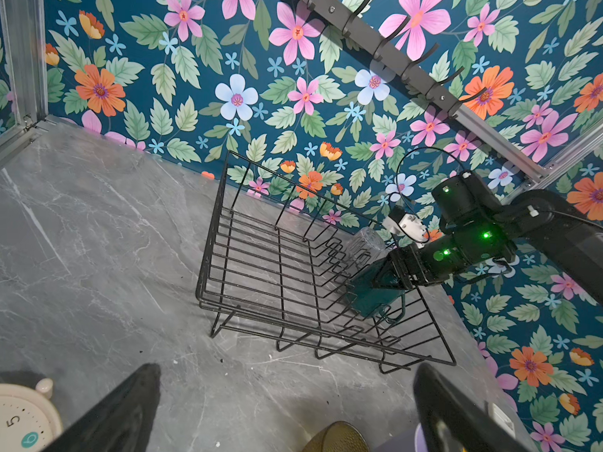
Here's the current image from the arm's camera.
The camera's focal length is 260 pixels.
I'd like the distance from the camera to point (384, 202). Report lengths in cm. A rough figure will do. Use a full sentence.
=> The distance from the camera to point (384, 202) is 80 centimetres.
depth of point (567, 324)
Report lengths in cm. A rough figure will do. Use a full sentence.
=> Point (567, 324) lies at roughly 67 centimetres from the camera.
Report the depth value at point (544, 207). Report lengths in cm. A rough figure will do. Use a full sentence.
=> The camera is separated from point (544, 207) by 34 centimetres.
